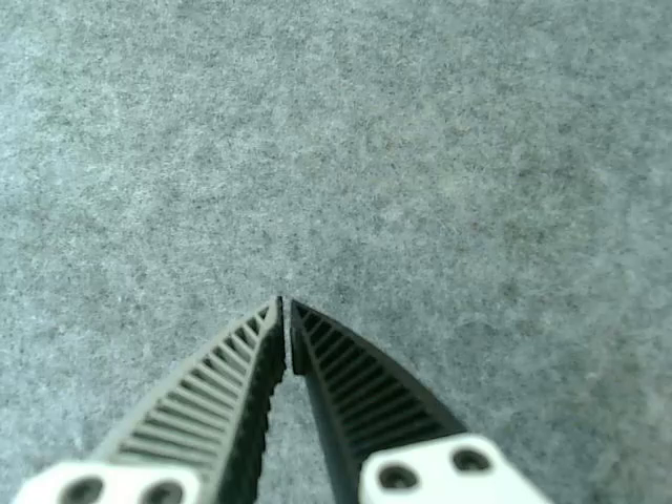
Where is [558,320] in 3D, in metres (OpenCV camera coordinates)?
(0.073, 0.021, 0.155)

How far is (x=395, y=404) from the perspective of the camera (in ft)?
0.30

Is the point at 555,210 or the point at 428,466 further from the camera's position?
the point at 555,210

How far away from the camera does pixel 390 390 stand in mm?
96

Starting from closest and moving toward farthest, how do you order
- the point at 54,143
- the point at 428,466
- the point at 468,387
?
the point at 428,466
the point at 468,387
the point at 54,143

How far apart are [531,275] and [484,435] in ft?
0.18

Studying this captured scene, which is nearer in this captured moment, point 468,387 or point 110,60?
point 468,387

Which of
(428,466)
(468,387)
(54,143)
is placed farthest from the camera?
(54,143)

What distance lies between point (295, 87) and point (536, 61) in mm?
88

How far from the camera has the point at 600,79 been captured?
171mm

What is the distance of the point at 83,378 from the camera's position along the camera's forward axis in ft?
0.51

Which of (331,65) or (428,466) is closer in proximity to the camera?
(428,466)

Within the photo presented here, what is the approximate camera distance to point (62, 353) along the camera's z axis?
0.520 feet

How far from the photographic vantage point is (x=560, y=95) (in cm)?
17.1

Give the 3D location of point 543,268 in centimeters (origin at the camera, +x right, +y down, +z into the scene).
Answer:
(7.0, 0.4, 15.8)

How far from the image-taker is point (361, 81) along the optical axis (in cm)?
17.4

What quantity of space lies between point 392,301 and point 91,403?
10.4 centimetres

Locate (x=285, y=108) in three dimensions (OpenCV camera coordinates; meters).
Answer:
(-0.018, -0.053, 0.173)

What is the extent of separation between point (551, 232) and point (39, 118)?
188 mm

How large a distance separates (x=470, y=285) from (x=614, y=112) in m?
0.08

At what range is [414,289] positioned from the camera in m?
0.16

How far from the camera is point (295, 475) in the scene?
14.8cm

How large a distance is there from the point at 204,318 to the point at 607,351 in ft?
0.43
